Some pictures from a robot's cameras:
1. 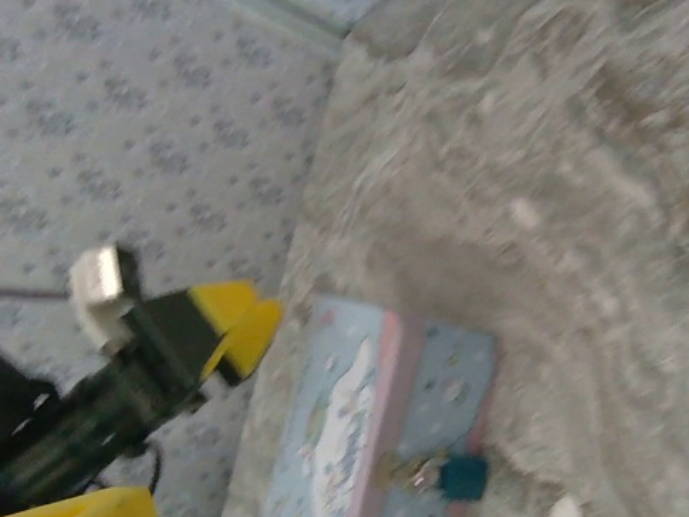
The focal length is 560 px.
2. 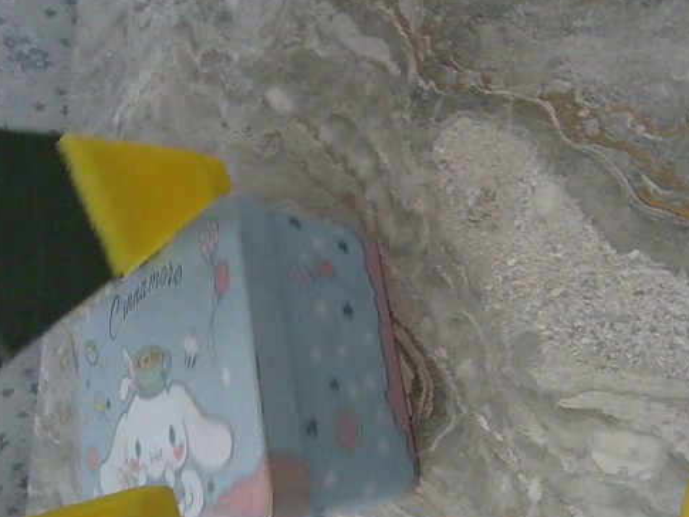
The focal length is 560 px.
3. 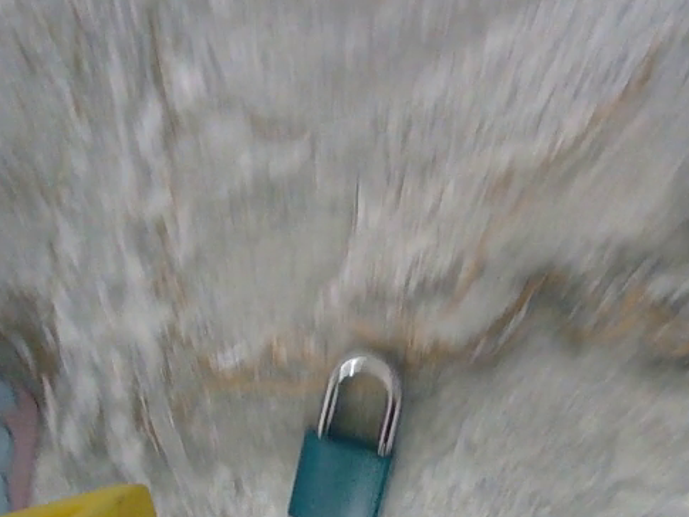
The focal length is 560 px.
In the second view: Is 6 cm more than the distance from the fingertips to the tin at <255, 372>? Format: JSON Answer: {"result": false}
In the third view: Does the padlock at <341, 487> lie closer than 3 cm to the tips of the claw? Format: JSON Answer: {"result": false}
